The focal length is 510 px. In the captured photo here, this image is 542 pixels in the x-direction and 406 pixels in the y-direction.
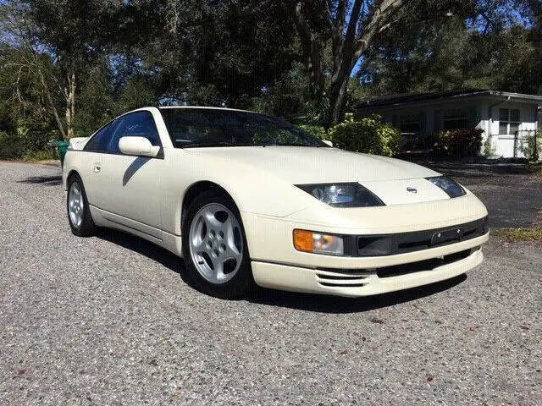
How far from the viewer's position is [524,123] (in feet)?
69.8

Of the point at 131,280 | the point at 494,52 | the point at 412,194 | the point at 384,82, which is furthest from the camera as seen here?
the point at 384,82

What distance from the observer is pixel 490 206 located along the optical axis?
7.50m

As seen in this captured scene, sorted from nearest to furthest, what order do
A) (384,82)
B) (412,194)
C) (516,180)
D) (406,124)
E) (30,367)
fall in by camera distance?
1. (30,367)
2. (412,194)
3. (516,180)
4. (406,124)
5. (384,82)

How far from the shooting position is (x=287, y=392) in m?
2.38

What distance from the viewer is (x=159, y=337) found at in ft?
9.66

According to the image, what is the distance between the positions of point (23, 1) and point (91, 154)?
28.8 feet

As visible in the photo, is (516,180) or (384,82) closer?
(516,180)

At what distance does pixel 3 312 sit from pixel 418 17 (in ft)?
43.0

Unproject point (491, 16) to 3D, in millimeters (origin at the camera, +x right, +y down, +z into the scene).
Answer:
(5765, -4880, 13398)

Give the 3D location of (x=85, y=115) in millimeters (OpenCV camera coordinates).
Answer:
(-9330, -4399, 25734)

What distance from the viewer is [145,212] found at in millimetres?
4164

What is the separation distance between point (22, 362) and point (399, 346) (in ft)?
6.62

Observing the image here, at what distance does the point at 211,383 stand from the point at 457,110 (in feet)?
66.8

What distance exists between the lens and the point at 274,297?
361cm

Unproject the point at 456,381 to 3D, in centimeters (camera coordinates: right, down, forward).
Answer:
(90, 87, 248)

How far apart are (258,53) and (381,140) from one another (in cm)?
654

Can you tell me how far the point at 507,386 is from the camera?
8.02ft

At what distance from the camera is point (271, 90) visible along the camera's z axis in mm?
20078

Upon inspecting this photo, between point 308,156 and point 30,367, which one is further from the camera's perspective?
point 308,156

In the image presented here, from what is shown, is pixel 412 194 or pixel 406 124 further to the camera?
pixel 406 124

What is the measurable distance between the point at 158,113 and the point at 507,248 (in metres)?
3.59

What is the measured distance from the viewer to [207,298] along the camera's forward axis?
3.57m
